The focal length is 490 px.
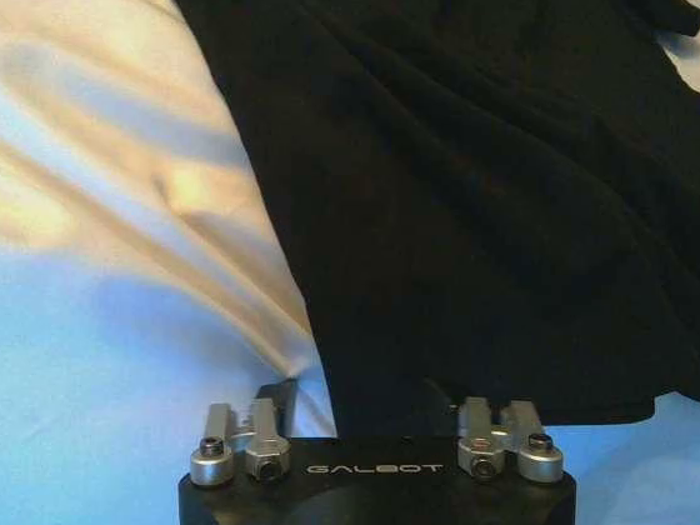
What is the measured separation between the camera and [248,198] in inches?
8.46

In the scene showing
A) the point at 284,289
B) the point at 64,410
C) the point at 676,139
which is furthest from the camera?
the point at 676,139

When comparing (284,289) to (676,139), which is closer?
(284,289)

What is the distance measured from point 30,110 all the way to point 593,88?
340 millimetres

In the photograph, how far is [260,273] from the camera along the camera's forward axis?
208 mm

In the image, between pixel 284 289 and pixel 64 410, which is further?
pixel 284 289

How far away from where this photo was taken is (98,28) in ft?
0.712

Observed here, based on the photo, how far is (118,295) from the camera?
0.173 m

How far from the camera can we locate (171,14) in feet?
0.776

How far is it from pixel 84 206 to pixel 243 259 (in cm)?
6.3

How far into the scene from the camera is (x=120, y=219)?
18.6 cm

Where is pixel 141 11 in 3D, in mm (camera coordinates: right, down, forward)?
(-97, -117, 230)

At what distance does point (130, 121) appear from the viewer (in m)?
0.207

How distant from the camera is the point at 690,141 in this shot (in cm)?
36.1

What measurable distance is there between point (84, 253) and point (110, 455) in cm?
7.5

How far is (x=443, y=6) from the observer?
0.326 metres

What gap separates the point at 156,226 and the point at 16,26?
10.4 centimetres

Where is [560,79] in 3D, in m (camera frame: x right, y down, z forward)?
(0.141, -0.123, 0.340)

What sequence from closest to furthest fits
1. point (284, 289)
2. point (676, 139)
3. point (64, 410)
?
point (64, 410), point (284, 289), point (676, 139)

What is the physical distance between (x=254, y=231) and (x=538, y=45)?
26.7 cm

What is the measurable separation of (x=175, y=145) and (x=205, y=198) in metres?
0.027

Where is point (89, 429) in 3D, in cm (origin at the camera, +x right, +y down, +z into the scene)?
(-9.3, 6.0, 17.1)
